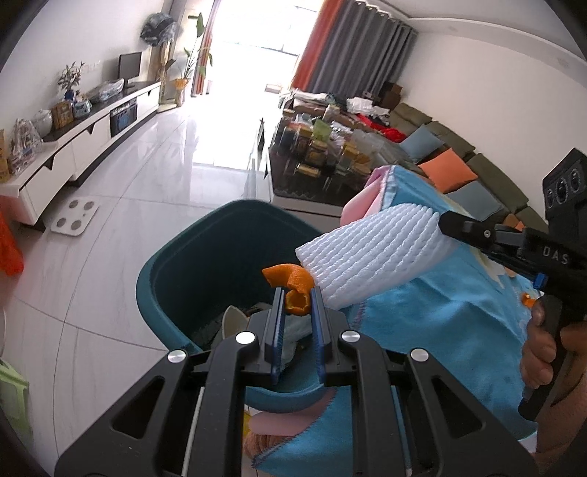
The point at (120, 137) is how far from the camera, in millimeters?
roughly 1287 mm
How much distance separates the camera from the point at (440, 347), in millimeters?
roughly 127 mm
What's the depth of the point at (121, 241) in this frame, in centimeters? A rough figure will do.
roughly 83 cm
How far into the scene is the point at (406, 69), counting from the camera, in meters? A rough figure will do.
roughly 2.51 m
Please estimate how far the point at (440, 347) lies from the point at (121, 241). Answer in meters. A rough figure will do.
roughly 1.17 m
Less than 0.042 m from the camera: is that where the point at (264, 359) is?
nope
